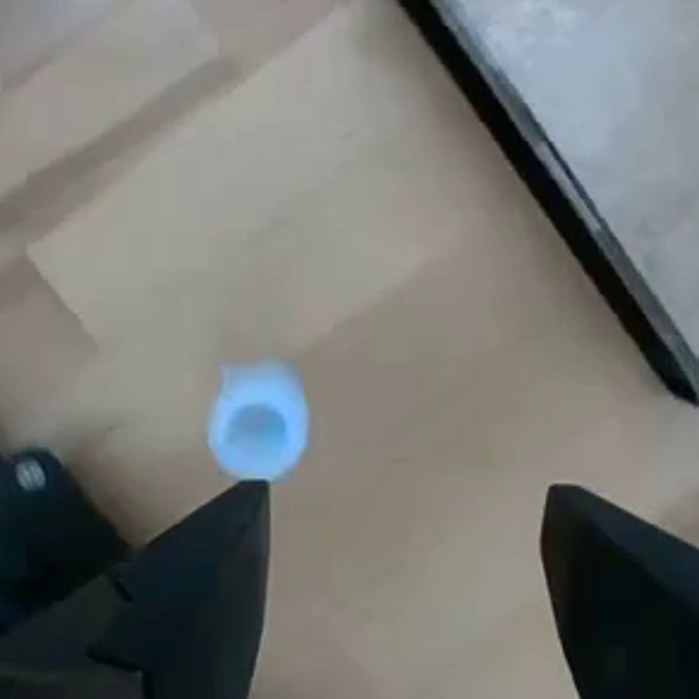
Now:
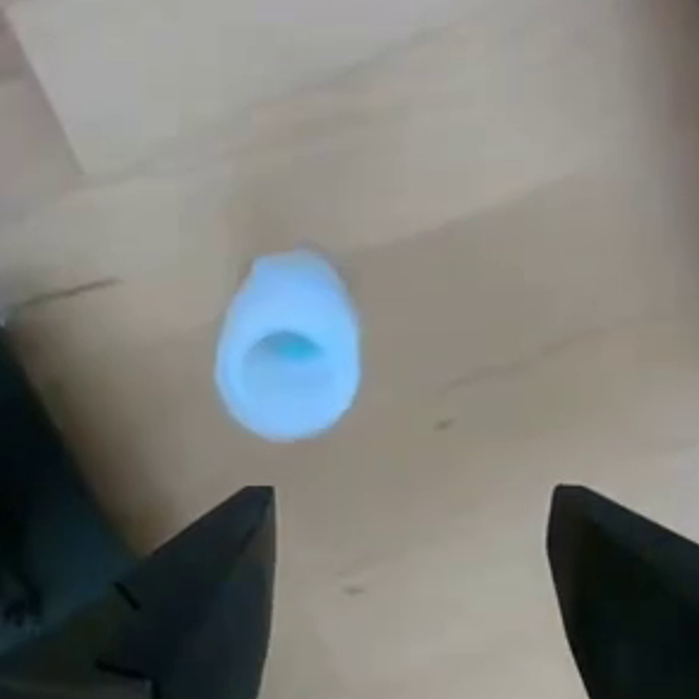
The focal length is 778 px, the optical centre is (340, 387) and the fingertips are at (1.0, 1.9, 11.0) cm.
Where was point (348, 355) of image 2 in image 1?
[300, 413]
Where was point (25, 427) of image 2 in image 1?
[94, 533]
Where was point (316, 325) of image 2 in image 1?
[275, 398]
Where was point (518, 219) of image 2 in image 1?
[404, 296]
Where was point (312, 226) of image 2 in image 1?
[263, 339]
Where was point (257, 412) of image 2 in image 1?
[241, 465]
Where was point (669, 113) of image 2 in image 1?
[486, 200]
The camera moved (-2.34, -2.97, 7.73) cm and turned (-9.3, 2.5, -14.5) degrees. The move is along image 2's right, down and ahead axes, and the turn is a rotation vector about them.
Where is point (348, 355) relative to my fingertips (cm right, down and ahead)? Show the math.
Same point in image 1: (300, 413)
Lens distortion: small
Without the rotation = (300, 413) rotated by (9.3, -2.5, 14.5) degrees = (276, 272)
Shift in y = 272 - 355 = -83 px
Pixels from centre = 272 - 387 = -115 px
Depth = (focal length * move down - pixels from centre * move ahead) / shift = (778 * (-2.97) - (-115) * 7.73) / (-83) = (-2310.66 - (-888.95)) / (-83) = -1421.71 / (-83) = 17.1 cm
Right of the camera = (x - centre x) * depth / focal length = (348 - 340) * 17.1 / 778 = 0.2 cm
Down from the camera = (y - centre y) * depth / focal length = (355 - 387) * 17.1 / 778 = -0.7 cm
From the fingertips = (right, down, depth) - fingertips = (0.2, -0.7, 17.1) - (1.0, 1.9, 11.0) = (-0.8, -2.6, 6.1) cm
Between the fingers? no
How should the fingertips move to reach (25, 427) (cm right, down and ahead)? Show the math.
Same point in image 1: (94, 533)
Lens distortion: small
Without the rotation = (94, 533) rotated by (9.3, -2.5, 14.5) degrees = (46, 337)
Shift in y = 337 - 427 = -90 px
Pixels from centre = 337 - 387 = -50 px
Depth = (focal length * move down - pixels from centre * move ahead) / shift = (778 * (-2.97) - (-50) * 7.73) / (-90) = (-2310.66 - (-386.5)) / (-90) = -1924.16 / (-90) = 21.4 cm
Right of the camera = (x - centre x) * depth / focal length = (25 - 340) * 21.4 / 778 = -8.7 cm
Down from the camera = (y - centre y) * depth / focal length = (427 - 387) * 21.4 / 778 = 1.1 cm
From the fingertips = (right, down, depth) - fingertips = (-8.7, 1.1, 21.4) - (1.0, 1.9, 11.0) = (-9.7, -0.8, 10.4) cm
Between the fingers? no
